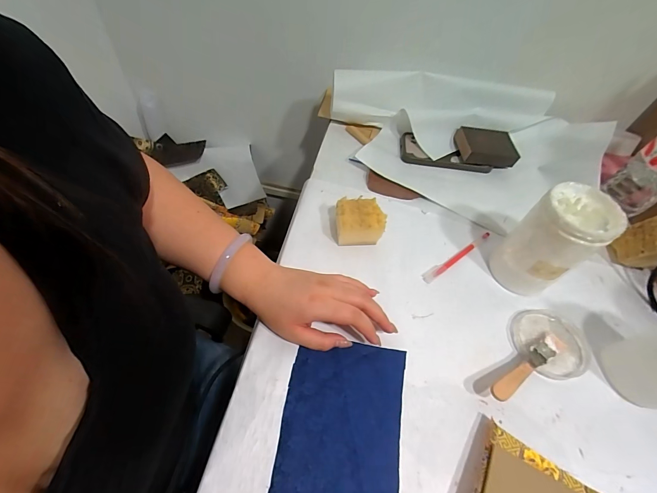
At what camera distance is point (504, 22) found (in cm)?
46.2

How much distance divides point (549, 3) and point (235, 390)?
2.079 ft

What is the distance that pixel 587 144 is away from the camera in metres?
0.580

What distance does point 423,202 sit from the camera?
546 millimetres

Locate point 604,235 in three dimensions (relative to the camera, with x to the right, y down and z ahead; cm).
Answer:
(29.4, -1.1, 36.3)

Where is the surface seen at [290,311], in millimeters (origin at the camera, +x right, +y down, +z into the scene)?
(-43, 71, 358)

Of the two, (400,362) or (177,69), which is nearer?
(400,362)

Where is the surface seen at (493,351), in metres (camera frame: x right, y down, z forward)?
(0.204, 0.131, 0.416)

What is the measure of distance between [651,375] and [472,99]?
1.532 feet

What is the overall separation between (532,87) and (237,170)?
25.81 inches

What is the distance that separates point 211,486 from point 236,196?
2.231ft

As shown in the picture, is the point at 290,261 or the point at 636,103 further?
the point at 636,103

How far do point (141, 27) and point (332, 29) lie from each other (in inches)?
16.11

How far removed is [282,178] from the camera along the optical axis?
934 mm

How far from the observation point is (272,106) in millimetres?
789

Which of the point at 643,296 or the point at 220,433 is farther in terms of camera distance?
the point at 643,296

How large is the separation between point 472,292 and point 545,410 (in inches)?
6.04

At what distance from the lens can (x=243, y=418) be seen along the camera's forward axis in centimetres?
34.2

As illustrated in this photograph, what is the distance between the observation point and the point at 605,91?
0.625 m

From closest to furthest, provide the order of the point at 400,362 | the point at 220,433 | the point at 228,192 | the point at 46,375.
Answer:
the point at 46,375 → the point at 220,433 → the point at 400,362 → the point at 228,192

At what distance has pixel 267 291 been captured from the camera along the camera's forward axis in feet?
1.200

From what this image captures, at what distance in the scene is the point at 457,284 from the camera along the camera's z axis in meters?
0.464

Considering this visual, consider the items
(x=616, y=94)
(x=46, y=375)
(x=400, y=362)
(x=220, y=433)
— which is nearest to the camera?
(x=46, y=375)
